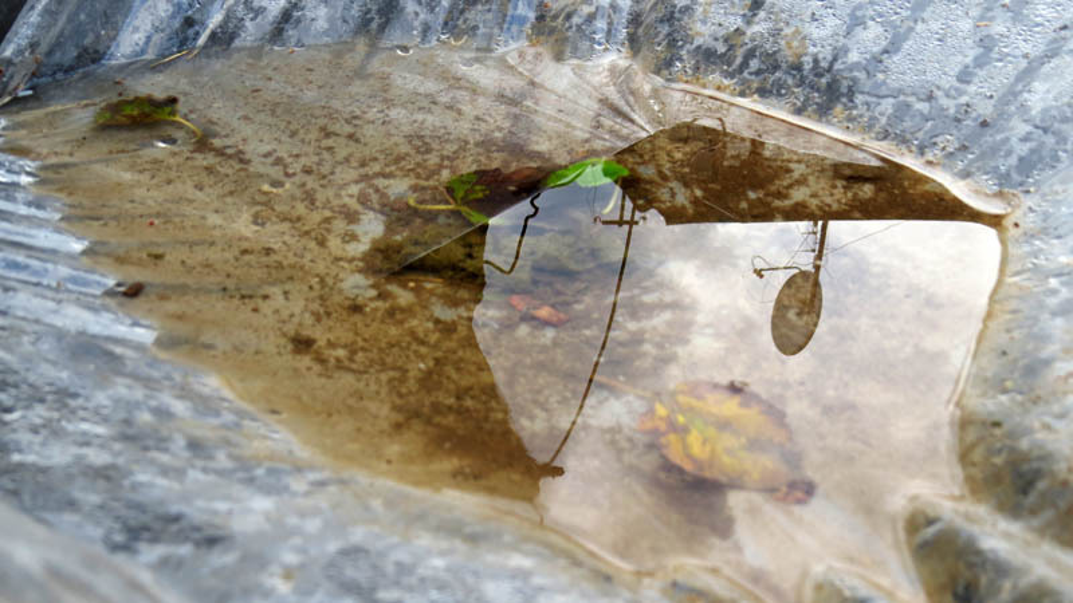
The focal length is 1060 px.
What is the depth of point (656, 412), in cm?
31.1
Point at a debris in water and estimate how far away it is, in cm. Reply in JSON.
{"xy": [730, 438], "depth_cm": 30.2}
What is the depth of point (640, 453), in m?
0.30
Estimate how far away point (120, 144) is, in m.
0.40
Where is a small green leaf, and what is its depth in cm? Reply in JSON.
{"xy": [142, 113], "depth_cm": 41.6}
